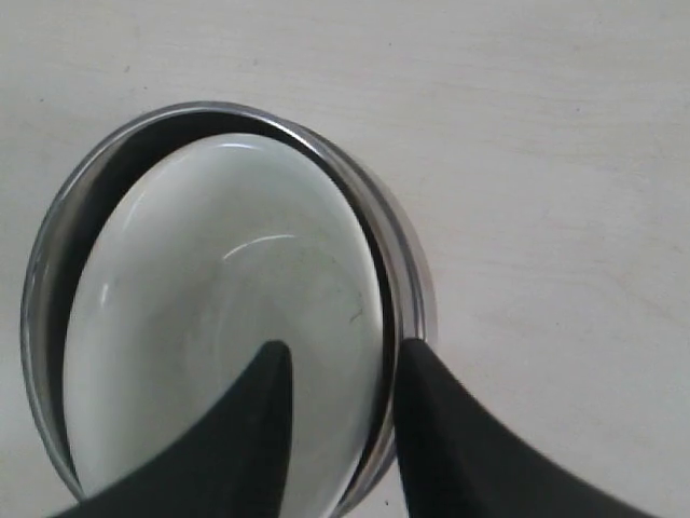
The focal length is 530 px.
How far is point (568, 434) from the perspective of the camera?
19.6 centimetres

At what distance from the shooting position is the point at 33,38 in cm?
33.1

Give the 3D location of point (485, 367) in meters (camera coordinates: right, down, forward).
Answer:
(0.056, 0.052, 0.210)

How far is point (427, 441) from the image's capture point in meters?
0.085

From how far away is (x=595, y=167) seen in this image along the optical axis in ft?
0.655

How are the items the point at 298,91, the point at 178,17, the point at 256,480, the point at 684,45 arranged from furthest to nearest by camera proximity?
the point at 178,17, the point at 298,91, the point at 684,45, the point at 256,480

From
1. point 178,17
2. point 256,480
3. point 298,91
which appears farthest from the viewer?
point 178,17

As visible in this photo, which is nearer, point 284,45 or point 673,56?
point 673,56

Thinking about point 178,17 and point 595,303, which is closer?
point 595,303

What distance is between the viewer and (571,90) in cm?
20.5

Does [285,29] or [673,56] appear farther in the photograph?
[285,29]

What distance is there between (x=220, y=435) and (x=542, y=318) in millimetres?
156

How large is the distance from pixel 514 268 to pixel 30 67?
0.310 m

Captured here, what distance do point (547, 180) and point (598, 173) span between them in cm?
1.8

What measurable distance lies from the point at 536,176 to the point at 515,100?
0.032m

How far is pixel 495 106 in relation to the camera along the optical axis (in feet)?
0.710

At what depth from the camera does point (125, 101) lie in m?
0.298

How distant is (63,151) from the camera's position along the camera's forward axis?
0.314m

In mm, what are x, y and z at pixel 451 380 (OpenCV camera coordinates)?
(19, 26, 95)

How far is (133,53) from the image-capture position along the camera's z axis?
298 millimetres

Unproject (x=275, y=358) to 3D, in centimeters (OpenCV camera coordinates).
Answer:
(-1.3, 2.4, 10.4)

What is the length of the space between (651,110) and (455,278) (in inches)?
3.69

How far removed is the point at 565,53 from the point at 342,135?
0.097 meters
